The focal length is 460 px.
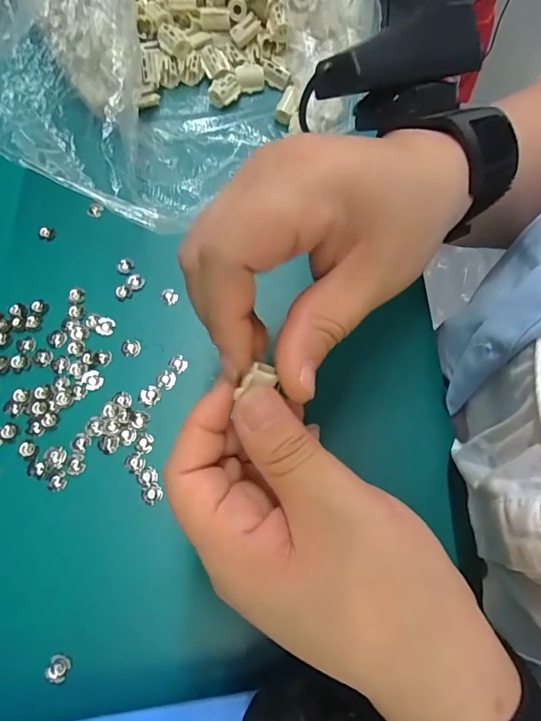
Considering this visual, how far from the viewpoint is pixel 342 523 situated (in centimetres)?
13.1

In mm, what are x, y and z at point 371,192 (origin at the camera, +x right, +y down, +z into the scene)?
(32, -54, 148)

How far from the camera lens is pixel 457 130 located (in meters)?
0.181

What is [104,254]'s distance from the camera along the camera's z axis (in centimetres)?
28.6

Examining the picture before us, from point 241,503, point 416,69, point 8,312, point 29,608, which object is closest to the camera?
point 241,503

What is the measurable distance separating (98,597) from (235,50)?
0.371 m

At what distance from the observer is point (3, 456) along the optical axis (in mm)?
238

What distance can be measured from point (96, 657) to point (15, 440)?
113 mm

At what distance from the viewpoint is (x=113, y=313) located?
0.272m

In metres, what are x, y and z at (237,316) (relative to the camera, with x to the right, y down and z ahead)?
(-0.010, -0.014, 0.146)

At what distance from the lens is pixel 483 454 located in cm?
20.6

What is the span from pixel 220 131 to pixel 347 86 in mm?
162

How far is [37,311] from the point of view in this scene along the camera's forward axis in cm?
26.9

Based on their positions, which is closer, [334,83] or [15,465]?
[334,83]

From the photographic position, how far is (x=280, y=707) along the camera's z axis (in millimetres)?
147

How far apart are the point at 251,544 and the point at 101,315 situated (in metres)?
0.181

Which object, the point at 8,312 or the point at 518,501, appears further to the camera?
the point at 8,312

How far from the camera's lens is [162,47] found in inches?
13.17

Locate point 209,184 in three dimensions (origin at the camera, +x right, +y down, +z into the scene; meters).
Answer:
(-0.039, -0.114, 0.297)

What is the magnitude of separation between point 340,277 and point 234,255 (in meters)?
0.041

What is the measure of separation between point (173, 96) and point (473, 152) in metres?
0.247

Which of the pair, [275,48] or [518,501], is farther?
[275,48]

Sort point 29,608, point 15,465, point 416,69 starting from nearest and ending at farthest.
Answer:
point 416,69 < point 29,608 < point 15,465
